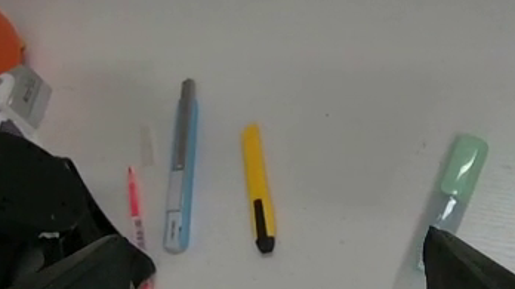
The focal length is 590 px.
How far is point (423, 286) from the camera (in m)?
0.385
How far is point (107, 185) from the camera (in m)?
0.478
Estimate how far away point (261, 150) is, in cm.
44.8
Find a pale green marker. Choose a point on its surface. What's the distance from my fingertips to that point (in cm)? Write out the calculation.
Where the fingertips would meet: at (276, 246), depth ≈ 14.9 cm
Pale green marker: at (466, 157), depth ≈ 40.0 cm
Ahead = object depth - fingertip depth = 40.0 - 14.9 = 25.1 cm
Right of the fingertips ≈ 12.1 cm
Down from the fingertips ≈ -2.8 cm
Straight-line distance = sqrt(ahead^2 + right^2 + down^2) = sqrt(25.1^2 + 12.1^2 + (-2.8)^2) = 28.0 cm
